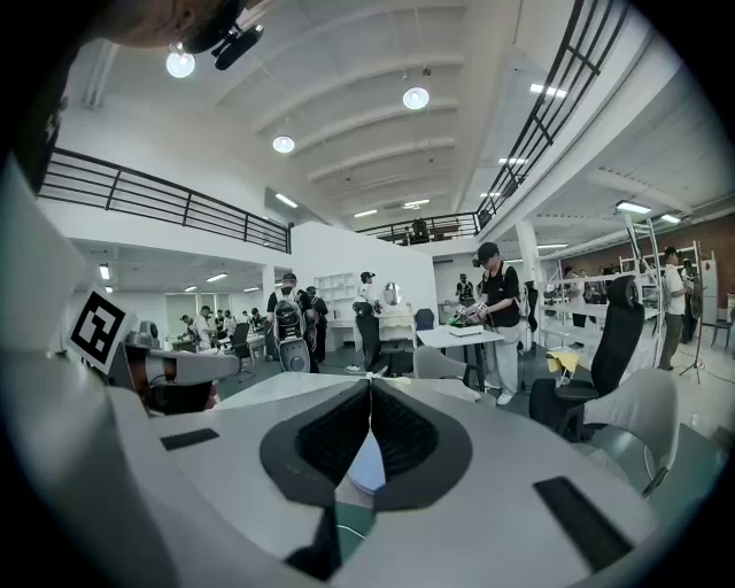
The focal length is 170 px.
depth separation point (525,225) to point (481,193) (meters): 3.55
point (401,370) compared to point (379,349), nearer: point (401,370)
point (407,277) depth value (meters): 4.01
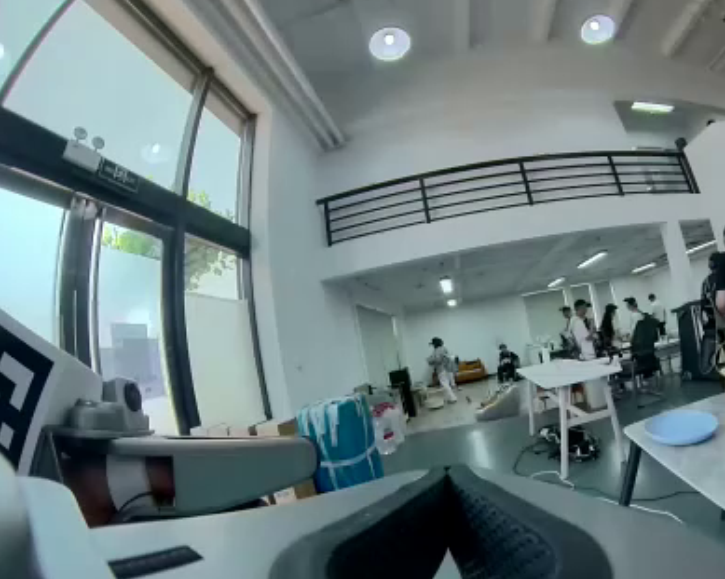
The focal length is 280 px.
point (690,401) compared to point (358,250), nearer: point (690,401)
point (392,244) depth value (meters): 3.84
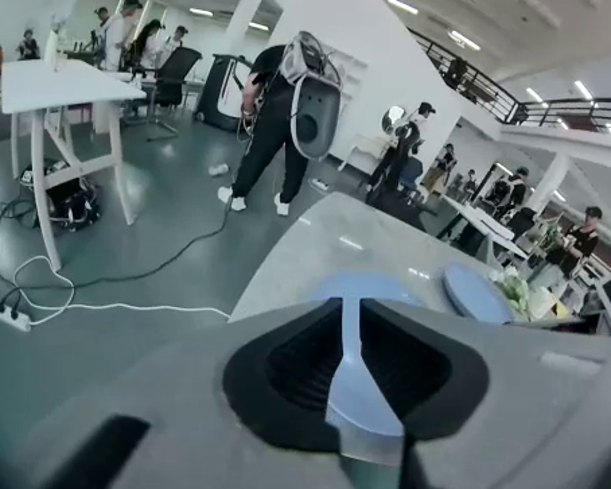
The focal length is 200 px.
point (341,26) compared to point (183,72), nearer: point (183,72)
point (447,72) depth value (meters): 3.06
